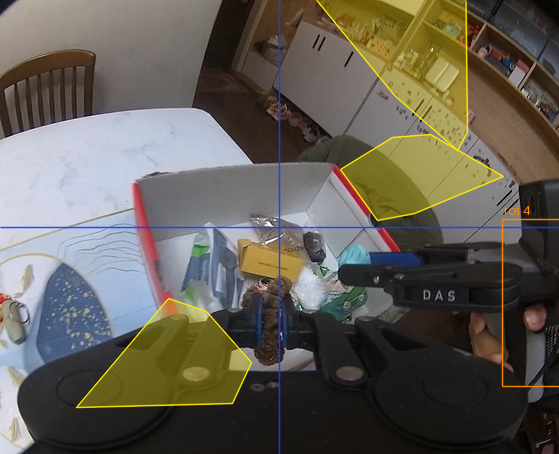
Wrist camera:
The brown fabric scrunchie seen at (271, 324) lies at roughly five inches from the camera.
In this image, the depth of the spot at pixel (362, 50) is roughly sixty inches.
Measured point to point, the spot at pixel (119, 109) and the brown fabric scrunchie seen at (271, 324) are fifty-two inches apart.
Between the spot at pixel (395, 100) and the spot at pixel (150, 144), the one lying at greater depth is the spot at pixel (395, 100).
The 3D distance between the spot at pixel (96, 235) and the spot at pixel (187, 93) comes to forty-six inches.
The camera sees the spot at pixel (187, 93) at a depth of forty-six inches.
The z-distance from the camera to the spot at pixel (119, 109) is thirty-nine inches.
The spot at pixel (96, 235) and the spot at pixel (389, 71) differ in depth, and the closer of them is the spot at pixel (96, 235).
